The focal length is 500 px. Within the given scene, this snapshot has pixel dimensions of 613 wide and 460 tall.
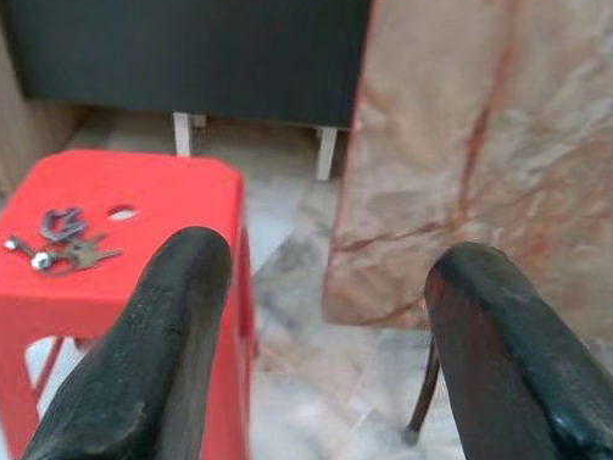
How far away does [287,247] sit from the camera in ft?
4.00

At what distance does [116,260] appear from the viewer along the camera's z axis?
515 mm

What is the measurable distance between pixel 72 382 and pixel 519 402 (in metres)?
0.06

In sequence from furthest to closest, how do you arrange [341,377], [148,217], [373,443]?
[341,377], [373,443], [148,217]

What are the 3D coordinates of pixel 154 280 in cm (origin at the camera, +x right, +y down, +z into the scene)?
(-2.5, 0.8, 7.8)

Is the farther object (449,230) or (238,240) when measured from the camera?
(449,230)

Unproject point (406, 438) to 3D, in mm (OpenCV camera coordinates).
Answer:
(181, 378, 877)

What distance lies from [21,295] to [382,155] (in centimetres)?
41.8

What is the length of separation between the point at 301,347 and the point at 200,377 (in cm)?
95.1

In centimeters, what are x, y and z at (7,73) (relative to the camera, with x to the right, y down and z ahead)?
(-67.1, -35.1, 108.1)

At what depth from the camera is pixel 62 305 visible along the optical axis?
48.0cm

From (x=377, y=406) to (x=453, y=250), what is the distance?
88.7 centimetres

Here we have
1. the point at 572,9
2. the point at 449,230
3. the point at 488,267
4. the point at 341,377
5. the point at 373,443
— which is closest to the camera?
the point at 488,267

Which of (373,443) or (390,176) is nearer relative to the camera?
(390,176)

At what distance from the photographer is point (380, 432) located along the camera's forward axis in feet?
2.88

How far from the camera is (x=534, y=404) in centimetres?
6.2

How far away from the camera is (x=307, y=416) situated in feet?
2.91

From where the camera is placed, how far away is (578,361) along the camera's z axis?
2.53 inches

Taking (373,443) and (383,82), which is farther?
(373,443)

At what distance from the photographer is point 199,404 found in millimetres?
78

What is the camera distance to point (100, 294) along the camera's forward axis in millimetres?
480

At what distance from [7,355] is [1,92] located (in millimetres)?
779

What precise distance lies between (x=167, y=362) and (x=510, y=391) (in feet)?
0.15
